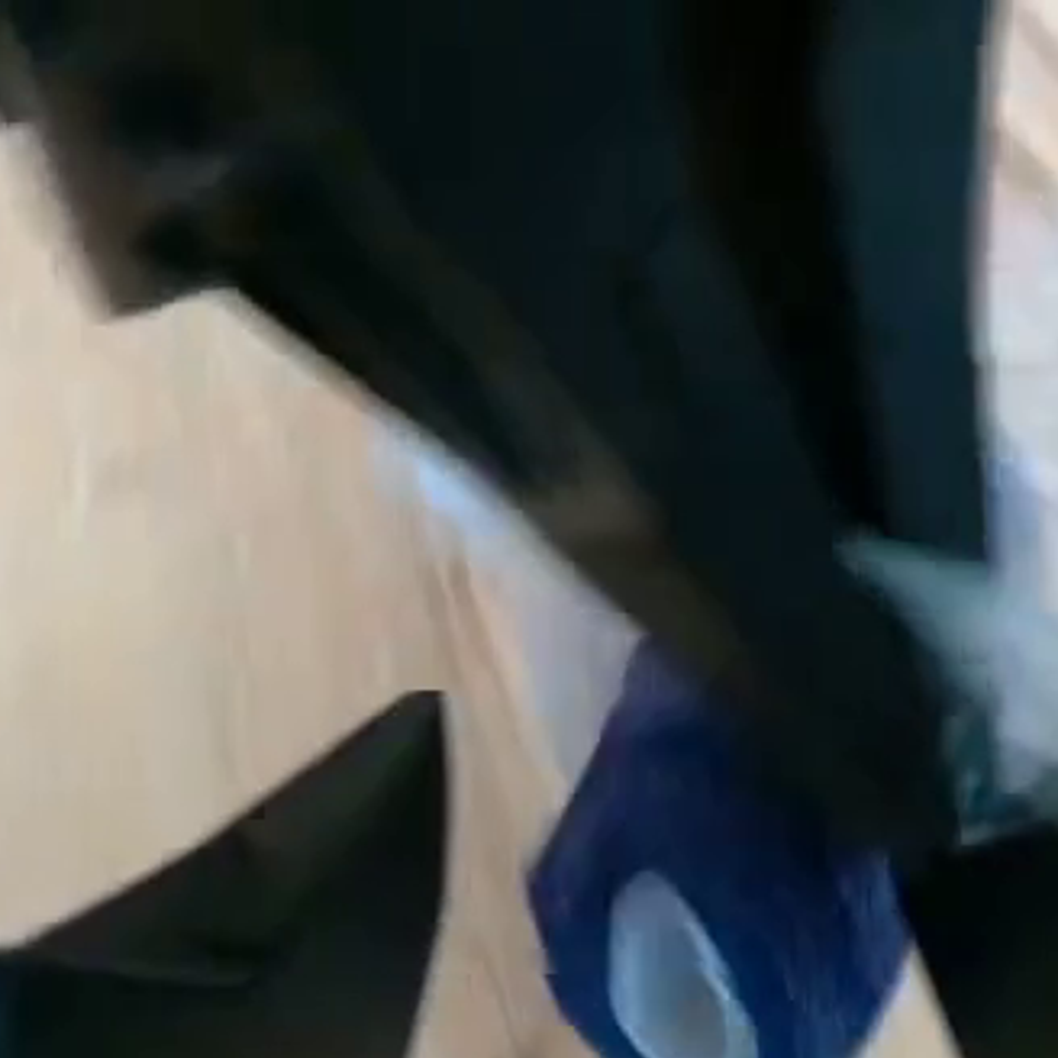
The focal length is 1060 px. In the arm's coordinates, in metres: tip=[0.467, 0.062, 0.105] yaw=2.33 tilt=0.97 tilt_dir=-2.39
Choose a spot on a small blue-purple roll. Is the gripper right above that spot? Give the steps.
Small blue-purple roll: pixel (711, 914)
Spot straight below the gripper: (676, 747)
Gap right in the picture ~ 0.002 m
Gap up in the picture ~ -0.020 m
Picture right, in the arm's axes = (cos(yaw), sin(yaw)) = (cos(2.33), sin(2.33)) = (-0.688, 0.725)
Picture up, in the arm's axes = (-sin(yaw), cos(yaw)) = (-0.725, -0.688)
Move = gap right * picture right + gap up * picture up = 0.002 * (-0.688, 0.725) + (-0.020) * (-0.725, -0.688) = (0.013, 0.015) m
New position = tip + move = (0.467, 0.062) + (0.013, 0.015) = (0.480, 0.077) m
Distance to move = sqrt(0.013**2 + 0.015**2) = 0.01985 m
Lined up (within 0.02 m)? 0.01985 < 0.02, so yes
